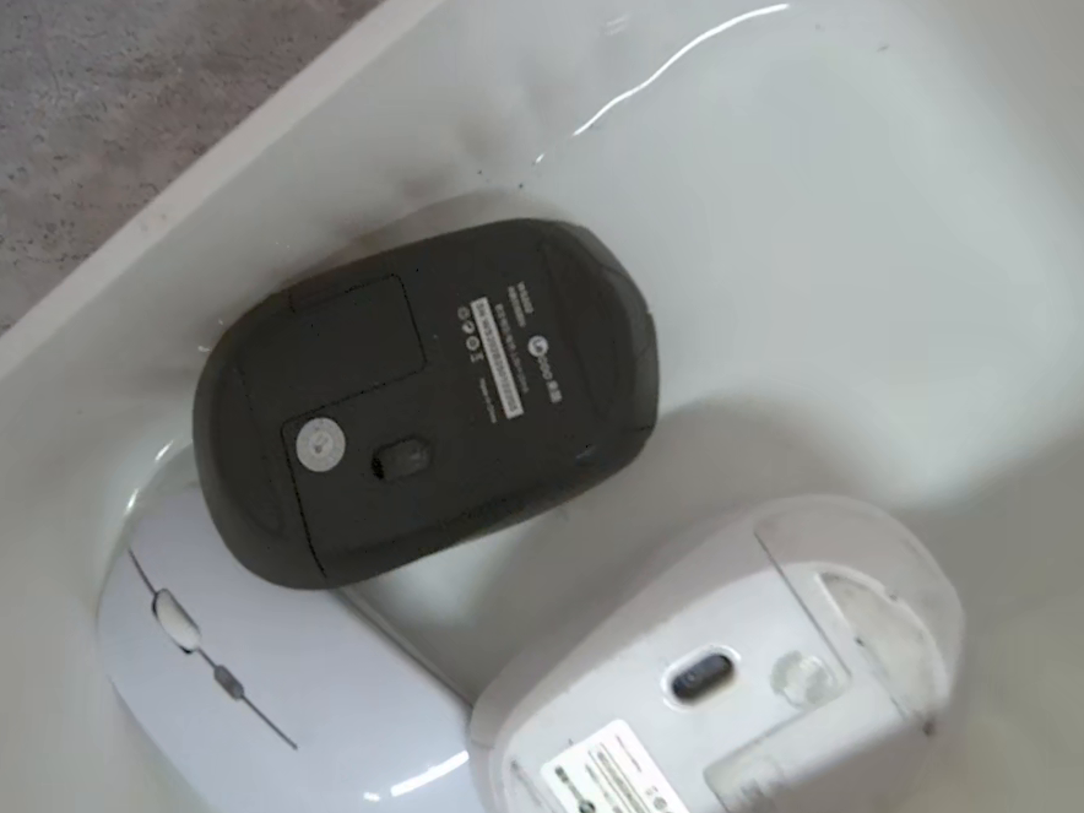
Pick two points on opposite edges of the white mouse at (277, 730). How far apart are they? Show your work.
Real size ≈ 5.6 cm
Edges: (210, 806), (373, 623)
Apparent size = sqrt((373 - 210)^2 + (806 - 623)^2) = 245 px
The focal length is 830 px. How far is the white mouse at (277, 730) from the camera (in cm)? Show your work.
Distance from the camera = focal length * real size / apparent size = 830 * 5.6 / 245 = 19.0 cm
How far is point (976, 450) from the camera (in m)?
0.17
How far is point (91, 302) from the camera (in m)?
0.13
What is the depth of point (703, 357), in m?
0.18
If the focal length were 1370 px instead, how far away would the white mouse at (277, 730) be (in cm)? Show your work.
Distance from the camera = focal length * real size / apparent size = 1370 * 5.6 / 245 = 31.3 cm
